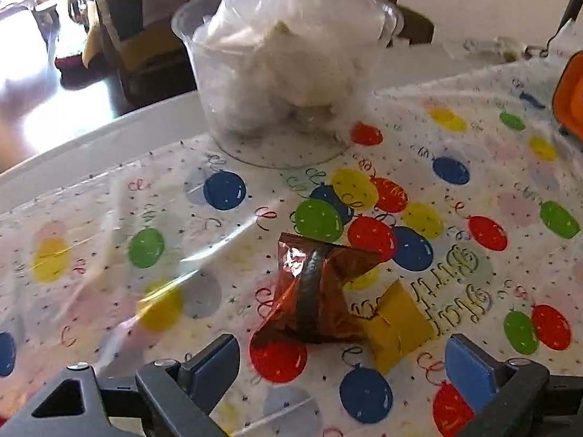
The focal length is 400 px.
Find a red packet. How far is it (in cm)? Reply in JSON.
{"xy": [312, 295], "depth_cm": 26.9}
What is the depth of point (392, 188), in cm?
40.6
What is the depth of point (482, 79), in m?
0.576
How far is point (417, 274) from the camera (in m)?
0.347
